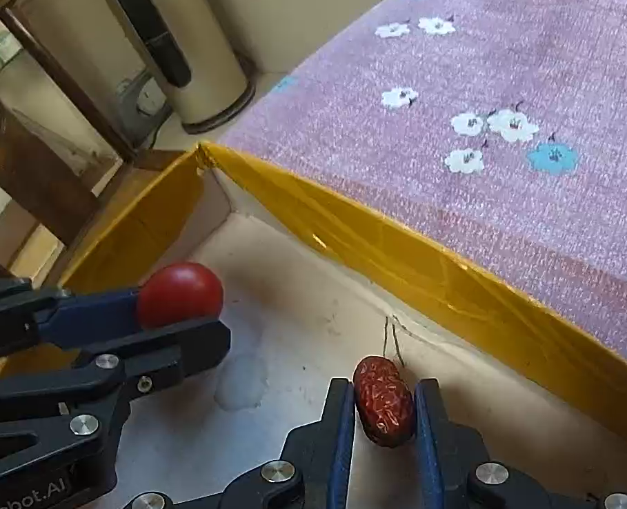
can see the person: false
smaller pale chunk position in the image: no smaller pale chunk in this image
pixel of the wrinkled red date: column 382, row 401
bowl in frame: false
